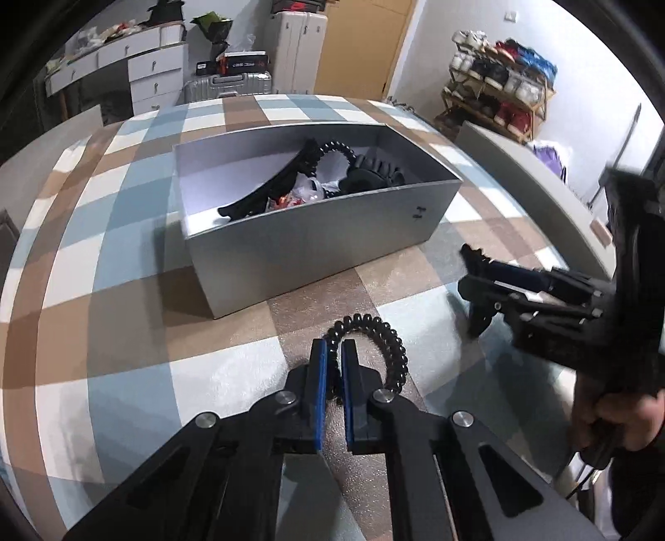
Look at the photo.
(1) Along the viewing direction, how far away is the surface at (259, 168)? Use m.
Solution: 0.173
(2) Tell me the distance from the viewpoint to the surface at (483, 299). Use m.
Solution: 0.148
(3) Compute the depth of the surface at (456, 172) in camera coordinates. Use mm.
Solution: 319
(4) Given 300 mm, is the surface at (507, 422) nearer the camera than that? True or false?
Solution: true
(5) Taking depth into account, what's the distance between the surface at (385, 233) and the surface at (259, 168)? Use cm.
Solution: 10.5
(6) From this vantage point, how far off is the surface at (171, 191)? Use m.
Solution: 0.187
